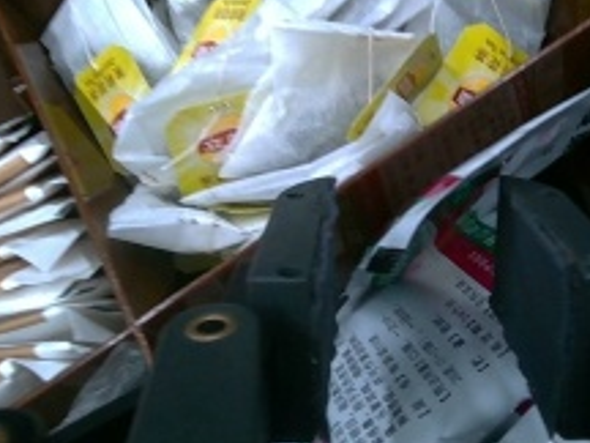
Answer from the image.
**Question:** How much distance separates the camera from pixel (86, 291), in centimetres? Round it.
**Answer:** 13

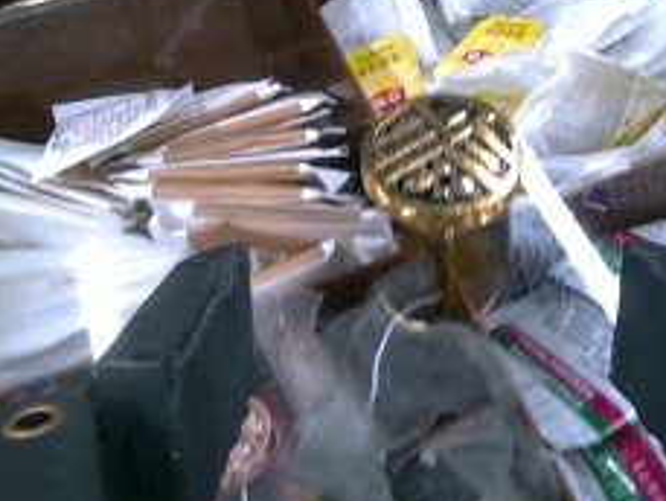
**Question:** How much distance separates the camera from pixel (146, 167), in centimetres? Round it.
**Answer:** 19

